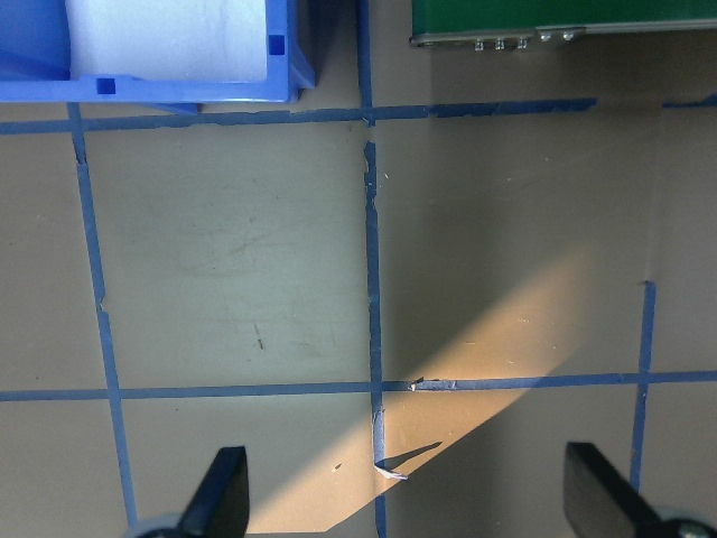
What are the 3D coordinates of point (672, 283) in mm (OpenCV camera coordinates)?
(270, 10, 450)

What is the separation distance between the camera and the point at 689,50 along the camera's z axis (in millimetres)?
409

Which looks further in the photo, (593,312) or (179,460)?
(179,460)

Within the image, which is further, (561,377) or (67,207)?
(561,377)

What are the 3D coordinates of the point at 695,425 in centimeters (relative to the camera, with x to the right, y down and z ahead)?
(30.9, 14.3, 47.9)

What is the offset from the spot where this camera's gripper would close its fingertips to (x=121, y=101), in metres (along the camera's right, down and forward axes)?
(-0.145, -0.151, 0.126)

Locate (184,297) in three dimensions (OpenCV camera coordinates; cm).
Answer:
(-15.6, 2.3, 45.9)

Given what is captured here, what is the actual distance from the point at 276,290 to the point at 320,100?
165 millimetres

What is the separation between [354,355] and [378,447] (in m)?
0.09

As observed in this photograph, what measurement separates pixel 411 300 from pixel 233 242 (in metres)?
0.16

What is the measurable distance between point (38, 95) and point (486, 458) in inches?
17.78

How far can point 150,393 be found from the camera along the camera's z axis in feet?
1.57

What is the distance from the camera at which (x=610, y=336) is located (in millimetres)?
462

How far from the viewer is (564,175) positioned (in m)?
0.43

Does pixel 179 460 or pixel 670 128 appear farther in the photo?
pixel 179 460

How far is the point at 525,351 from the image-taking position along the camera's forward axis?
1.528ft

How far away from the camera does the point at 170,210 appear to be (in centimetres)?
44.2

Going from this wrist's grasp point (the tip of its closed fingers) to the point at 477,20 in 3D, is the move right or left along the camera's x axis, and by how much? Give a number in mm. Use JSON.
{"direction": "right", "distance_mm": 63}

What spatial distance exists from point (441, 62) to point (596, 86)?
0.13 m

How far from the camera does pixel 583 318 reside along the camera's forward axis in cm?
45.8

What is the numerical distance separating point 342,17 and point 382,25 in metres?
0.03

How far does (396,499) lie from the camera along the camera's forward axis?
500 mm

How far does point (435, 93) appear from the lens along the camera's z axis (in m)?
0.42

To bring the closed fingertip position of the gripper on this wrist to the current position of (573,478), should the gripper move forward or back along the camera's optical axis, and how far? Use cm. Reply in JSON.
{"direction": "back", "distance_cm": 2.1}

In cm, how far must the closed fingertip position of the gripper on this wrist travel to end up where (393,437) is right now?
34.0
